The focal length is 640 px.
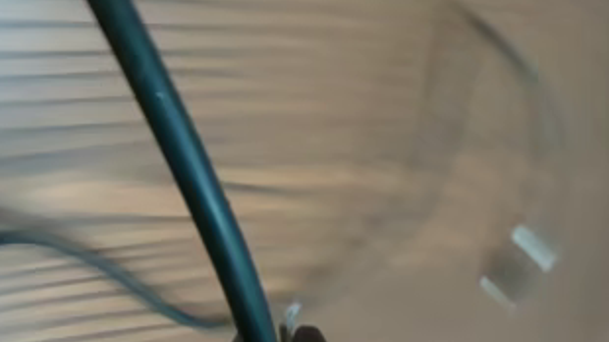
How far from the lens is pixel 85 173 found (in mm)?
178

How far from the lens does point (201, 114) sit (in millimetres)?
204

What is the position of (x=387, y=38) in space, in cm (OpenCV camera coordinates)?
(3.5, -5.6, 26.9)

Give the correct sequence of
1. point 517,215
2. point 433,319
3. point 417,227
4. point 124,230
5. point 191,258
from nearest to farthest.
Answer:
point 124,230, point 191,258, point 417,227, point 433,319, point 517,215

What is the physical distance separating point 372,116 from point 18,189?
0.152 m

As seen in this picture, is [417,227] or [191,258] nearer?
[191,258]

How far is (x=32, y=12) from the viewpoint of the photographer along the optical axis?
0.517ft

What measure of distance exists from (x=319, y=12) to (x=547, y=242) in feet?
0.965

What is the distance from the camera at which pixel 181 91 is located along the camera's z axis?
0.197 m

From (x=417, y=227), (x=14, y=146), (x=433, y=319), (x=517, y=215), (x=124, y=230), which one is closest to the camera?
(x=14, y=146)

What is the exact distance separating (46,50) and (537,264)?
0.378 metres

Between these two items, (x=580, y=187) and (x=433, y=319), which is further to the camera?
(x=580, y=187)

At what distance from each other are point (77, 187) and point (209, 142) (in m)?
0.047

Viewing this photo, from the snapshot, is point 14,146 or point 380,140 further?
point 380,140

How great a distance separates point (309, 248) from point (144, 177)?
0.089 m

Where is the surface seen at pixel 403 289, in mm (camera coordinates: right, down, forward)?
(49, 58, 322)

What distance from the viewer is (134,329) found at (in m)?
0.204

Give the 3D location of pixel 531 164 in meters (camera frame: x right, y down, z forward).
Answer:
(0.143, -0.005, 0.407)

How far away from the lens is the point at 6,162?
0.161 metres

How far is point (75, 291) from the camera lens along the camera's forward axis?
185 millimetres

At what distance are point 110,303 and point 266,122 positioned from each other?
80mm

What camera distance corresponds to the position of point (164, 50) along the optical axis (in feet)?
0.618

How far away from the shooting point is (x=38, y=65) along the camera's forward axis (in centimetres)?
16.1
